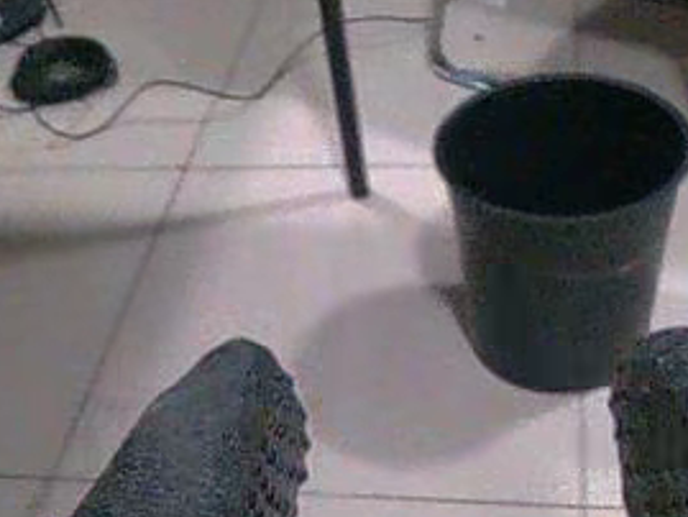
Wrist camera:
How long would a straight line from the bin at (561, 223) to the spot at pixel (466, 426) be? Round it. approx. 26 centimetres
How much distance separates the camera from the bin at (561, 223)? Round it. approx. 87 centimetres
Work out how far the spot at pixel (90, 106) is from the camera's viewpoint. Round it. approx. 155 centimetres
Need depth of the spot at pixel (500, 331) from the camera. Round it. approx. 101 centimetres
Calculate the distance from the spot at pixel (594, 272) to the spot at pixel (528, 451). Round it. approx. 20 centimetres
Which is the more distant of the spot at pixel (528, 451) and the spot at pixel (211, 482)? the spot at pixel (528, 451)
